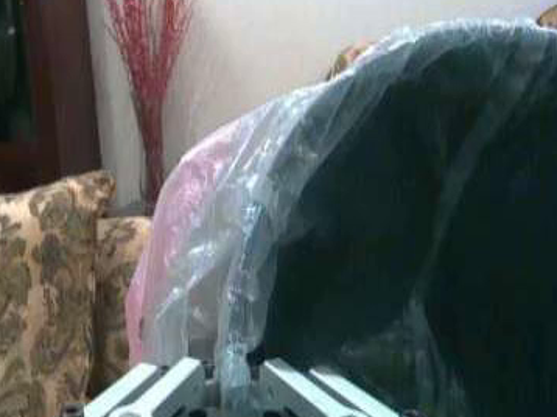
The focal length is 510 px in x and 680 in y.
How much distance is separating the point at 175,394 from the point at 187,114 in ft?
7.40

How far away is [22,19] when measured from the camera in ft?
6.47

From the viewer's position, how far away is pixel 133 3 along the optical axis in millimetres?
2062

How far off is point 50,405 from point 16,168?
153.0 centimetres

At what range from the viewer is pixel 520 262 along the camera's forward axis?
11.46 inches

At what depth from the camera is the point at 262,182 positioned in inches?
7.30

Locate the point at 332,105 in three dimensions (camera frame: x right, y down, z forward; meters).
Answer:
(0.020, -0.031, 0.204)

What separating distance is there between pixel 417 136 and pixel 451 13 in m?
2.08

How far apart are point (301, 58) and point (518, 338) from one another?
2.00 meters

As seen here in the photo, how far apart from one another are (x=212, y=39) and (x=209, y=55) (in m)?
0.05

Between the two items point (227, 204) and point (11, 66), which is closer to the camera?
point (227, 204)

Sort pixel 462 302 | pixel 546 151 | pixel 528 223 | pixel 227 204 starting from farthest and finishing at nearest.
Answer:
1. pixel 462 302
2. pixel 528 223
3. pixel 546 151
4. pixel 227 204

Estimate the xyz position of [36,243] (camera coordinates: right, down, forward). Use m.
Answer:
(-0.443, 0.049, 0.873)

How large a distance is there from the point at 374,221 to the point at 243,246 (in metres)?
0.10

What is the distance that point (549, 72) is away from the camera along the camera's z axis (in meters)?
0.23

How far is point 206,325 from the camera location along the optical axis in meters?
0.19

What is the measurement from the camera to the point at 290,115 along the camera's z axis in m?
0.20

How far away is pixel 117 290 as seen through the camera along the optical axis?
939 mm

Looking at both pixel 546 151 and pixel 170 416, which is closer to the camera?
pixel 170 416

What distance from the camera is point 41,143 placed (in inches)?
80.30

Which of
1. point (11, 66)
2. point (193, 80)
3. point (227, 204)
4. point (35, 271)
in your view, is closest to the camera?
point (227, 204)

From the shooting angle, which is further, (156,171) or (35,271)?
(156,171)

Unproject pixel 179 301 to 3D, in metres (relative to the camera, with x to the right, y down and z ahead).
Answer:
(-0.040, 0.027, 0.198)
